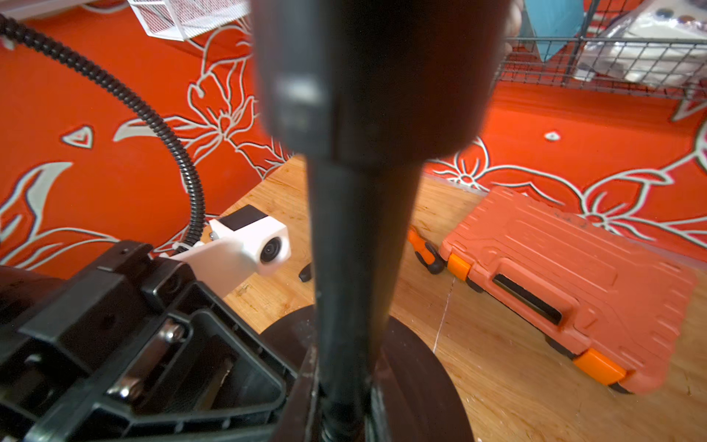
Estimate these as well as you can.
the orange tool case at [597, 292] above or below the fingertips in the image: Above
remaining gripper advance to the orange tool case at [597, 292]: 19 centimeters
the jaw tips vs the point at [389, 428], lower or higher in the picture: Higher
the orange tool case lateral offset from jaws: Right 34 centimeters
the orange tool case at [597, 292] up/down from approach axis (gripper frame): Down 15 centimeters
